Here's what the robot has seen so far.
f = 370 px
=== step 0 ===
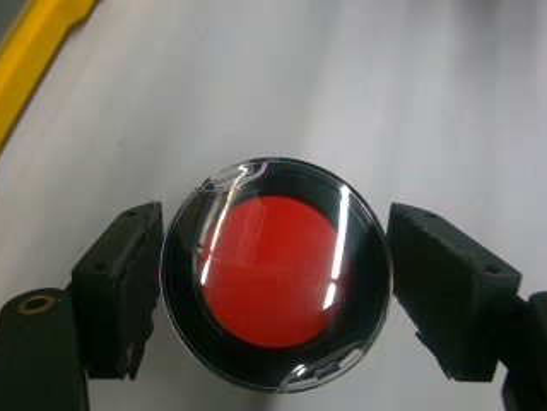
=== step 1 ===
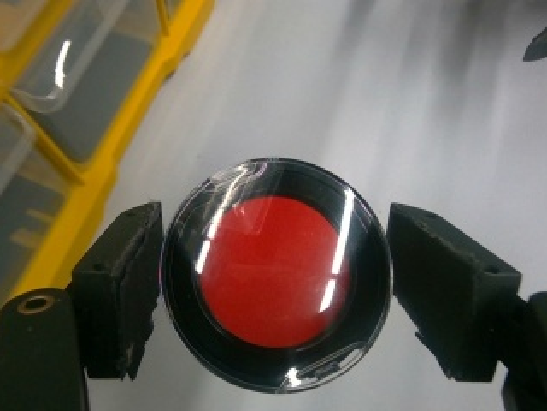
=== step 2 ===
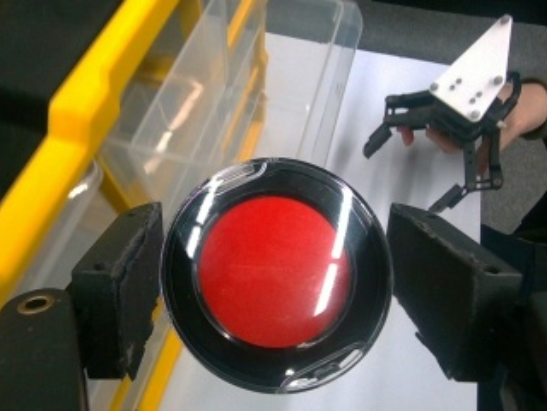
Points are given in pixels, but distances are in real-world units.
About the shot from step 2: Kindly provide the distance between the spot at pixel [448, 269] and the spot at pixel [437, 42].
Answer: 156.6 centimetres
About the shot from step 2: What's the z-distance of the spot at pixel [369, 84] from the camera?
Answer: 55.9 centimetres
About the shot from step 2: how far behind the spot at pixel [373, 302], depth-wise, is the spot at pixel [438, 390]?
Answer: 30.5 centimetres
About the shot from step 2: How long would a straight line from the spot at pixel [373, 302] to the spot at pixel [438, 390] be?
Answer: 37.6 centimetres
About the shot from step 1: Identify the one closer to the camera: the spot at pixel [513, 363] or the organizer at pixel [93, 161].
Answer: the spot at pixel [513, 363]
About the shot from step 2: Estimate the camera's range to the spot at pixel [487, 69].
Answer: 33.7 centimetres
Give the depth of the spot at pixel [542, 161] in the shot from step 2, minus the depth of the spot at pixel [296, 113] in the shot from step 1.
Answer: 104.1 centimetres
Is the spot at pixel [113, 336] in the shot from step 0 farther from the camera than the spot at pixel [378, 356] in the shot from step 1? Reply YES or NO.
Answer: NO
